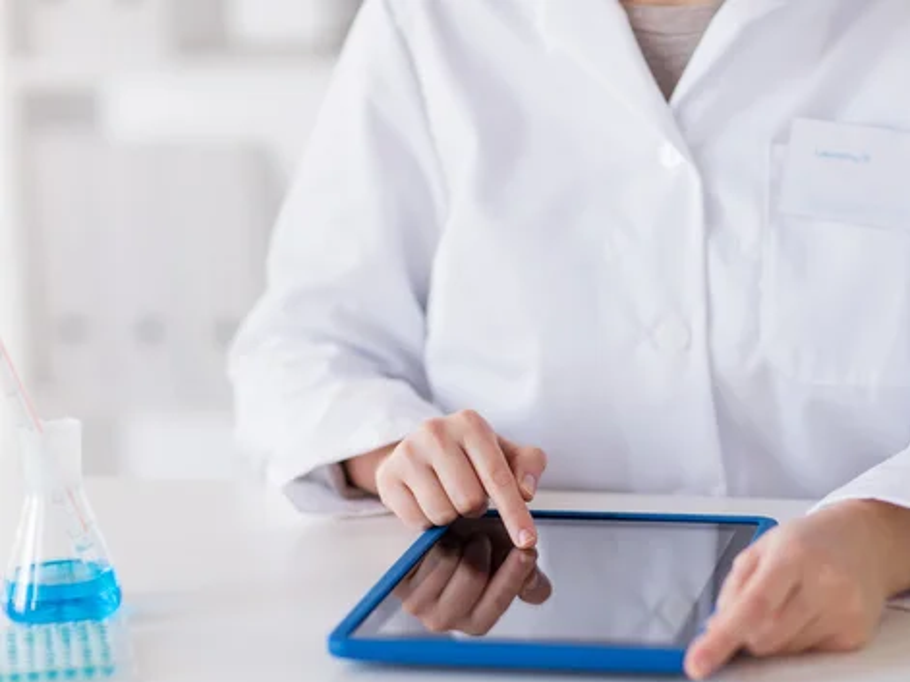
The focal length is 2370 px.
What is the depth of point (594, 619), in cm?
117.9
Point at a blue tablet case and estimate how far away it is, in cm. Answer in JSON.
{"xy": [514, 648], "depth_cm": 113.6}
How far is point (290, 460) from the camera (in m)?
1.521
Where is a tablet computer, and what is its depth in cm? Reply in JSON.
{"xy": [551, 594], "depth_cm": 122.5}
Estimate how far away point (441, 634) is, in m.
1.160
